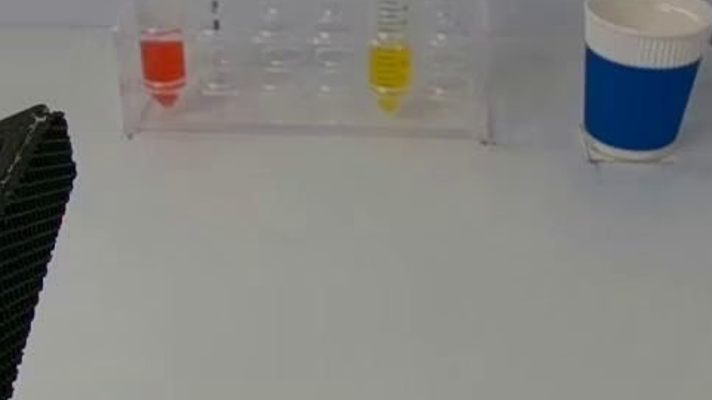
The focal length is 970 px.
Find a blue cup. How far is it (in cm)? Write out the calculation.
Position in the image: (646, 20)
Edge pixels: (585, 72), (695, 74)
Size in pixels = √((695 − 585)² + (74 − 72)²) = 110 px
True size ≈ 6.3 cm
Distance = focal length × true size / size in pixels = 970 × 6.3 / 110 = 55.6 cm
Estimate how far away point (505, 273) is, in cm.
50.1
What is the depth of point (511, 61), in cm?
71.9
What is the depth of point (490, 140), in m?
0.619
